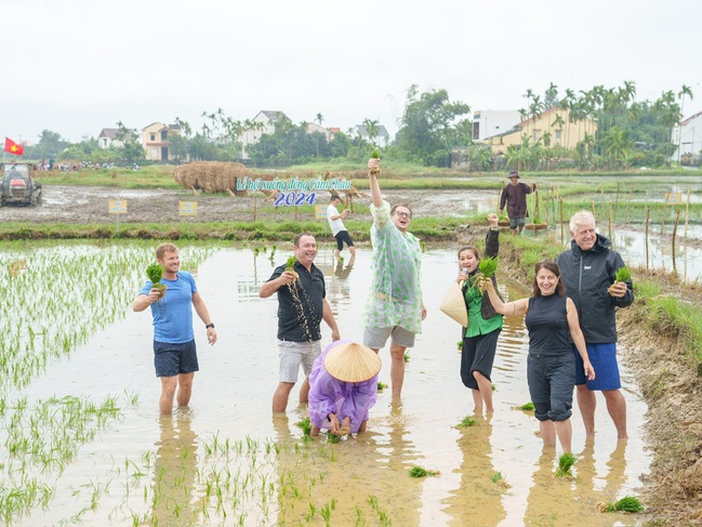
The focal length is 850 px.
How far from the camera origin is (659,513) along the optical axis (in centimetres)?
504

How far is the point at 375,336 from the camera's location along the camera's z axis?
722 centimetres

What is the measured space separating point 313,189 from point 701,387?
22.0 metres

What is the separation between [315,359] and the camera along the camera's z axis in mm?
6919

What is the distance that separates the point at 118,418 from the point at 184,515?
2.21 meters

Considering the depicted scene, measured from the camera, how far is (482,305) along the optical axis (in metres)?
6.79

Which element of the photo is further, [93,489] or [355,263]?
[355,263]

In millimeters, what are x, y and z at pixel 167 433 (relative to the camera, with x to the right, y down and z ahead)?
(-1453, 1342, 6700)

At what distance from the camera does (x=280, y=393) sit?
704cm

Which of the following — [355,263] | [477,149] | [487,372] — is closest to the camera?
[487,372]

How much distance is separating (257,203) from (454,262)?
16063mm

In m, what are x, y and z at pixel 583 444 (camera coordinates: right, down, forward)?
(1.75, 1.36, 6.42)

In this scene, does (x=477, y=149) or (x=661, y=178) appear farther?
(x=477, y=149)

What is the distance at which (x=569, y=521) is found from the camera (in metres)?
4.98

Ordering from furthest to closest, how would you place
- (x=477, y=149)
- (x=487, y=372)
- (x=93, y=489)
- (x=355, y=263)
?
(x=477, y=149) → (x=355, y=263) → (x=487, y=372) → (x=93, y=489)

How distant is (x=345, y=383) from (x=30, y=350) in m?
4.63

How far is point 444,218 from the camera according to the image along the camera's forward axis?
24781mm

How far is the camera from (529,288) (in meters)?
14.0

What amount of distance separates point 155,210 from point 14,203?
605 centimetres

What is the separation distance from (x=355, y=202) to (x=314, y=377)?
26588 millimetres

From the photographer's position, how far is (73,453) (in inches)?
242

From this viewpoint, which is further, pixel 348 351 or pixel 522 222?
pixel 522 222

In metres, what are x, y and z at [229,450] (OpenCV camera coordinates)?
(-0.90, 1.38, 6.28)
